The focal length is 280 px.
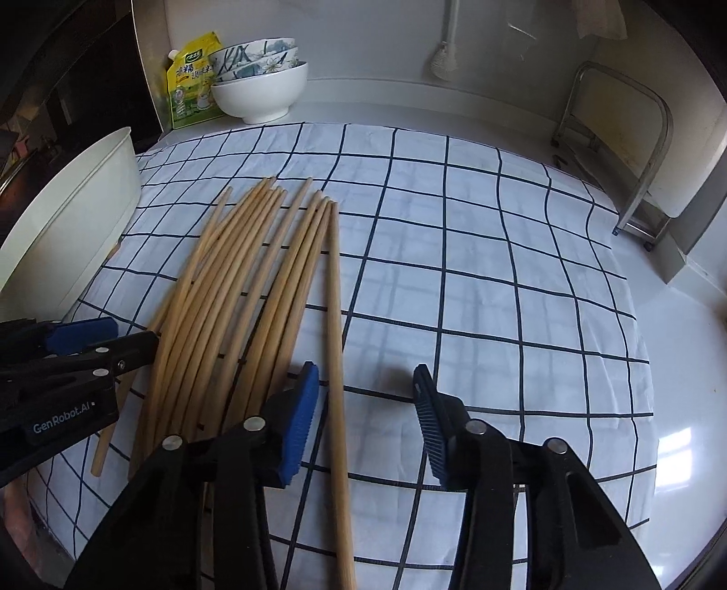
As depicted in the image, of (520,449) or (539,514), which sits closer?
(539,514)

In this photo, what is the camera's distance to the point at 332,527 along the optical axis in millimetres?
90

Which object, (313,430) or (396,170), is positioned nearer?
(313,430)

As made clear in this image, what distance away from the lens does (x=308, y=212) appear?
0.181 meters

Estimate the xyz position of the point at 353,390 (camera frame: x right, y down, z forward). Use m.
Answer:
(-0.005, 0.037, 0.124)

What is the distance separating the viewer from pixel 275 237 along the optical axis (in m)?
0.169

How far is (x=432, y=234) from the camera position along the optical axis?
0.580 feet

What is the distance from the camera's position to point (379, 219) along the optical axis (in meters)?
0.183

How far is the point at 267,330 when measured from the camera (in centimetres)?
13.4

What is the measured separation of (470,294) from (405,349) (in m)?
0.052

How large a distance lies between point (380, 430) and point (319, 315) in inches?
2.58

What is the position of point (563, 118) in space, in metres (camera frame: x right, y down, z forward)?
(0.296, -0.286, 0.262)

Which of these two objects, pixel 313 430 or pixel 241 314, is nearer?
pixel 313 430

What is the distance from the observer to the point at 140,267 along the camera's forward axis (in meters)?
0.162

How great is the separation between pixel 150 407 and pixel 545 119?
0.543m

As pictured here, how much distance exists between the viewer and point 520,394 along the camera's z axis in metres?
0.120

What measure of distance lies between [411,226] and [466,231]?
0.127 ft
